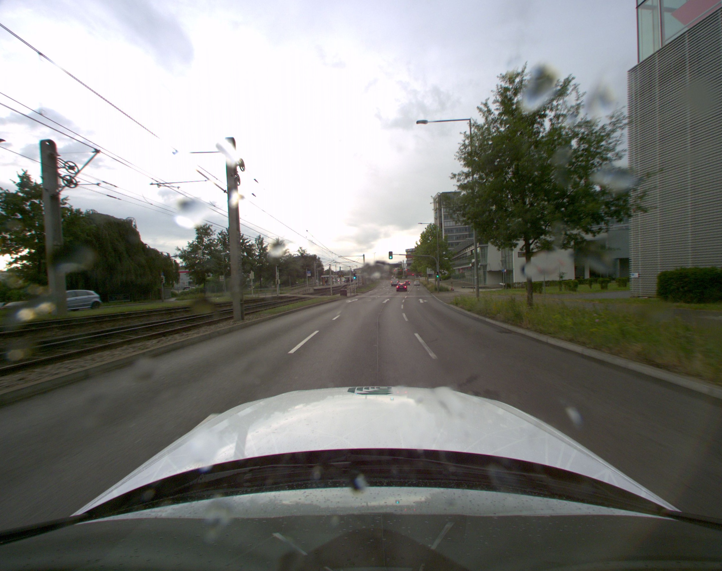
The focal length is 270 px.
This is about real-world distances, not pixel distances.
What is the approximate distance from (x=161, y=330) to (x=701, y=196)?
2454 cm

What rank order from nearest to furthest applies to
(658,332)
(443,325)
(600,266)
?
(658,332) → (443,325) → (600,266)

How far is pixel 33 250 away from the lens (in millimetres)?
20232

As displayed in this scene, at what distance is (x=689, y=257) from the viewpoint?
13.3 m

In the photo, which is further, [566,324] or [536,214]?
[536,214]

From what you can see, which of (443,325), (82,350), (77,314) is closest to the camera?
(82,350)

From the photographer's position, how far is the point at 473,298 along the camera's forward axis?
1680 centimetres

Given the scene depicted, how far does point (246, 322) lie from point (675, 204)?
21366 mm

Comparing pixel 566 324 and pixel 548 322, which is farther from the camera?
pixel 548 322

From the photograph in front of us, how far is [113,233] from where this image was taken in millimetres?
29263

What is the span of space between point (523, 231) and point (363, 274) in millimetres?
58311

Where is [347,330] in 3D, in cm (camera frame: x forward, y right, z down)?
(908, -61, 155)

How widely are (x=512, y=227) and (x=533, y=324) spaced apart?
10.7 ft

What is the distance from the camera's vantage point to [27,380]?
160 inches

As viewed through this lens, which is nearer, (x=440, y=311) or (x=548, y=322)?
(x=548, y=322)

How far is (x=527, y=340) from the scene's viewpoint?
7.40 meters

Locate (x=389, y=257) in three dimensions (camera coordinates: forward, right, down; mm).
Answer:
(37132, 3257, -3556)

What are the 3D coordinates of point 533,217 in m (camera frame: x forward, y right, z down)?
(9.79, 6.05, -2.38)

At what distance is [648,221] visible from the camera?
15016mm

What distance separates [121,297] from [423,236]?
44.2m

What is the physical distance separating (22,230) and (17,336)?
2040cm

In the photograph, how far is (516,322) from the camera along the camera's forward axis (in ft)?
30.7

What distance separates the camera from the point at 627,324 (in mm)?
6206
